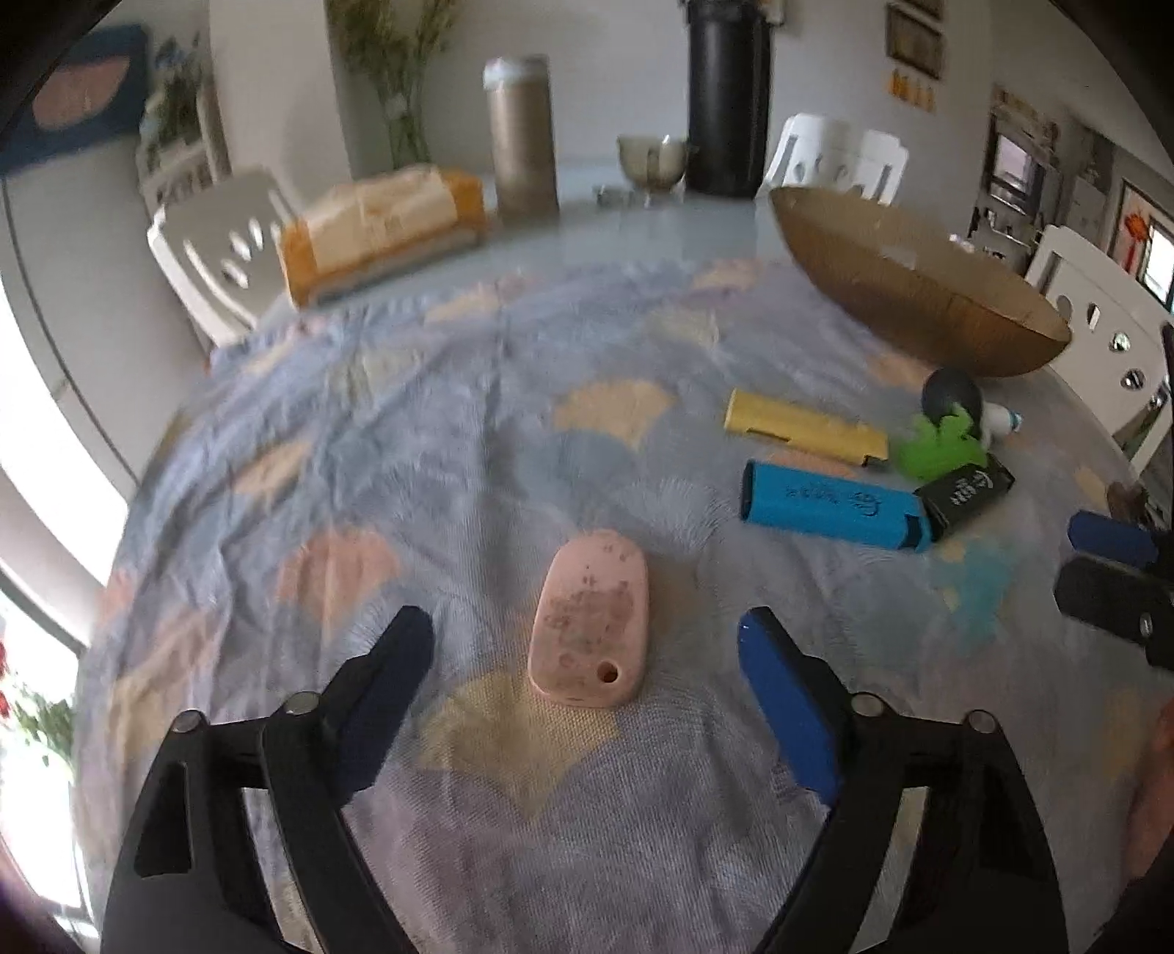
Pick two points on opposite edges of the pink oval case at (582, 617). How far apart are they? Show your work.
True span: about 3.3 cm
Edges: (537, 613), (647, 624)
Span in the image = sqrt((647 - 537)^2 + (624 - 613)^2) = 111 px
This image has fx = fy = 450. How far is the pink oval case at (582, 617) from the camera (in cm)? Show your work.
Depth = focal length * true span / span in the image = 450 * 3.3 / 111 = 13.4 cm
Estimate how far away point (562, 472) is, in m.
0.18
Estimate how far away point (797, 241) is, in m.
0.23
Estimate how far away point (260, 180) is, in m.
0.47
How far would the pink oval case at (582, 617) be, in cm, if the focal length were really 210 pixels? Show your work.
Depth = focal length * true span / span in the image = 210 * 3.3 / 111 = 6.2 cm
